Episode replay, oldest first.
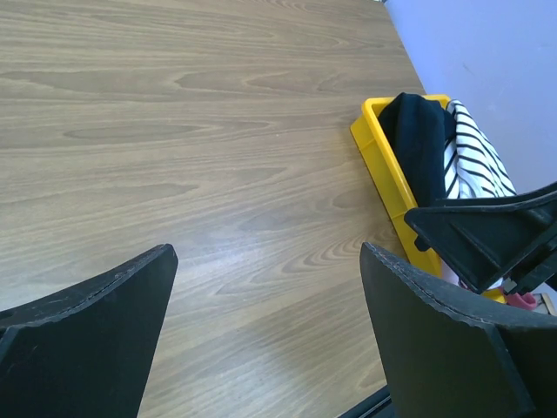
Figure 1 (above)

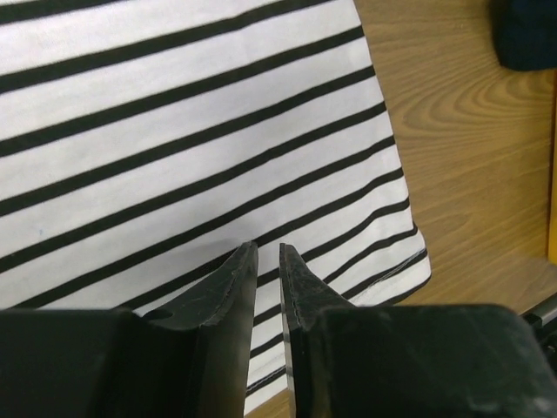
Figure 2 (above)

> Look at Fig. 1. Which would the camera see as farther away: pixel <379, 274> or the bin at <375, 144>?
The bin at <375, 144> is further away.
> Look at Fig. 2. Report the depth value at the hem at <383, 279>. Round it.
Roughly 21 cm.
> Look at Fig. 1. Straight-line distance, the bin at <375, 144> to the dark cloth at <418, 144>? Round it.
My estimate is 6 cm.
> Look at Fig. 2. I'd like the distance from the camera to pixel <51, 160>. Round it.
The camera is 12 cm from pixel <51, 160>.
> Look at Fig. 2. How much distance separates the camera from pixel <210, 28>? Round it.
That's 13 cm.
